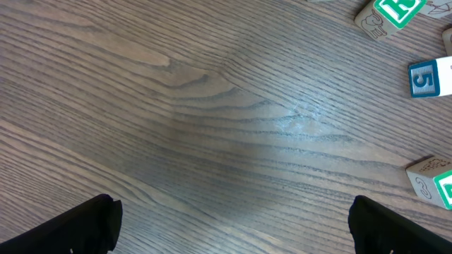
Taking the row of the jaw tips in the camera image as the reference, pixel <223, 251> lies below it.
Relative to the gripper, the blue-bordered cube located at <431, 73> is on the right.
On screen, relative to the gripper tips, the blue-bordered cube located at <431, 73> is higher.
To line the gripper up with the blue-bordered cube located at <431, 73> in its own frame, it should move 17 centimeters to the right and 3 centimeters up.
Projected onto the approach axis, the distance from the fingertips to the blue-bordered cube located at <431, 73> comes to 11 centimeters.
